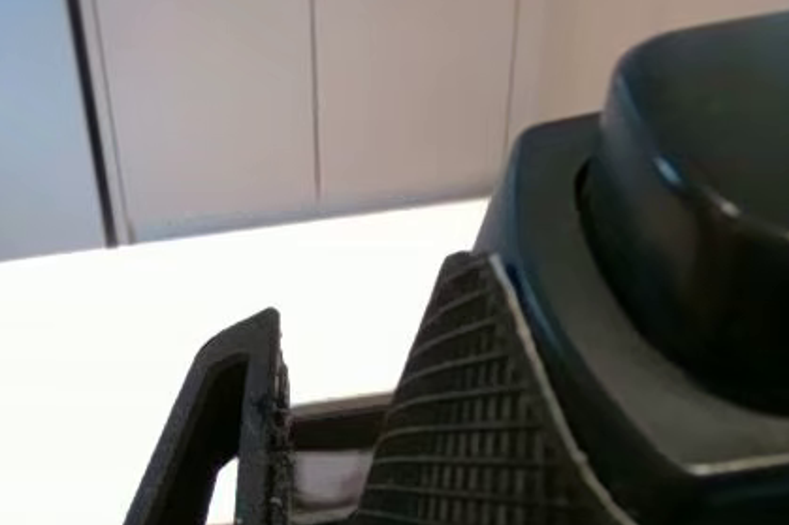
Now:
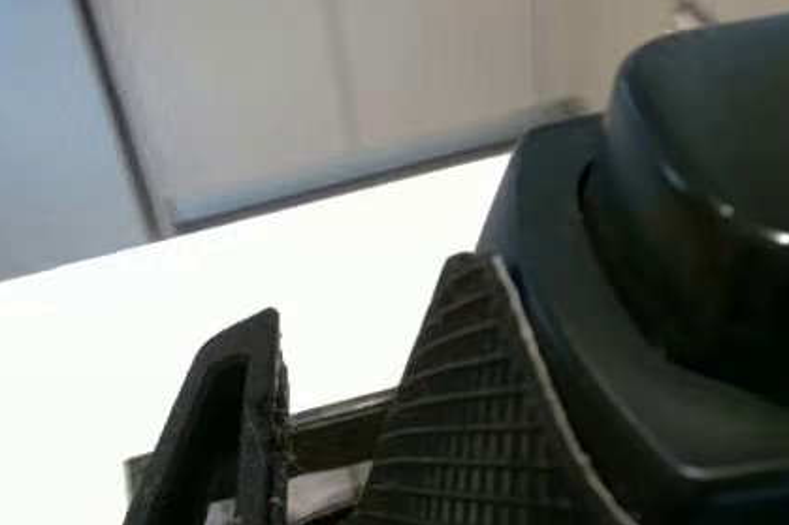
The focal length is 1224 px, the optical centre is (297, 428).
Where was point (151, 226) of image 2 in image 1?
[112, 242]
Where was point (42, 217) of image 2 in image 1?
[4, 223]
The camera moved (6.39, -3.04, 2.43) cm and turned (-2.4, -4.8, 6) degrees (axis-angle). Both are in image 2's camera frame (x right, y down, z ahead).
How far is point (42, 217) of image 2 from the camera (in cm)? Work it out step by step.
Match in image 1: (4, 223)
Lens distortion: small
With the camera's turn undone = (4, 223) rotated by (2.4, 4.8, -6) degrees = (86, 200)
Parallax in x = 86 − 42 = 44 px
Pixels from centre = 86 − 297 = -211 px
Depth = (focal length × move right − pixels from centre × move ahead) / parallax = (1224 × 6.39 − (-211) × 2.43) / 44 = (7821.36 − (-512.73)) / 44 = 8334.09 / 44 = 189.4 cm
